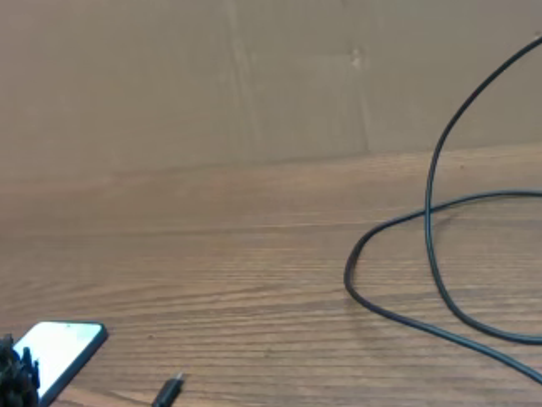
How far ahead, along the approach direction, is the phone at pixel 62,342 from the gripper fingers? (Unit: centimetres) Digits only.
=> 26
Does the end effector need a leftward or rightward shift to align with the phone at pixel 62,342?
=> left
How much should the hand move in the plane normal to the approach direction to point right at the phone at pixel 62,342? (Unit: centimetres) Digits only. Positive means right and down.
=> (-20, 22)
